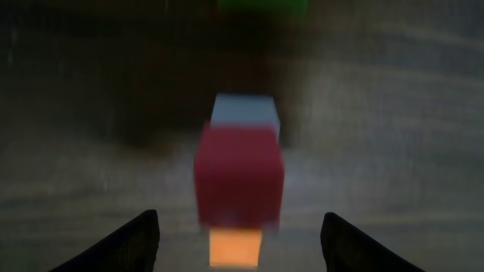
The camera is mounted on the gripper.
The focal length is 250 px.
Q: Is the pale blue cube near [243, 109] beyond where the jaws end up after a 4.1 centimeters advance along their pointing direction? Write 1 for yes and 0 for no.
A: 0
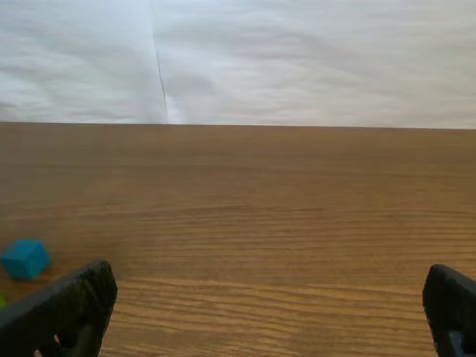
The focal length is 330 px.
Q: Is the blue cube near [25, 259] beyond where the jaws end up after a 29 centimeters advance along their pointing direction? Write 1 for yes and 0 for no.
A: 0
